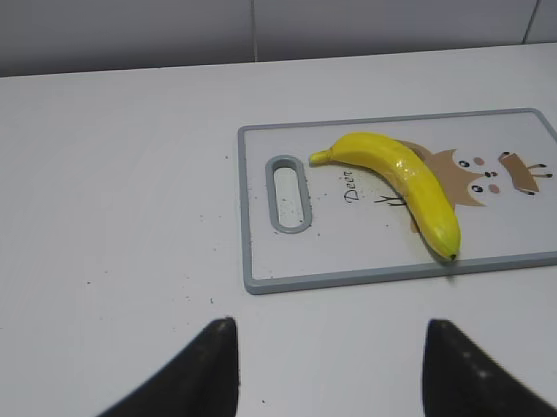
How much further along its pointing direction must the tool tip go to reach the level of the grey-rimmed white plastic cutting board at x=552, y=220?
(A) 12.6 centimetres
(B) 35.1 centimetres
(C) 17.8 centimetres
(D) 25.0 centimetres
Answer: (B) 35.1 centimetres
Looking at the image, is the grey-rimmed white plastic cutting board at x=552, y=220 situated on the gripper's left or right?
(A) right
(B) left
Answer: (A) right
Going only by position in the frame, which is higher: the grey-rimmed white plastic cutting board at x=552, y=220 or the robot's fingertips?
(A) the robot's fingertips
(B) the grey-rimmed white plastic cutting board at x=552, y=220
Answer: (B) the grey-rimmed white plastic cutting board at x=552, y=220
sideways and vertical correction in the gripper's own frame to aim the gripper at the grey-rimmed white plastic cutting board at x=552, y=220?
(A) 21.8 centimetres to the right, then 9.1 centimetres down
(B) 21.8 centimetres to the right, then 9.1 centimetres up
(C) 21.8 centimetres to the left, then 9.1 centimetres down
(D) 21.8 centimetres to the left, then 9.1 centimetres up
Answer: (A) 21.8 centimetres to the right, then 9.1 centimetres down
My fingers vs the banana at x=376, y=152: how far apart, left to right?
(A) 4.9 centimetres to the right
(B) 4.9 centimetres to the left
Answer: (A) 4.9 centimetres to the right
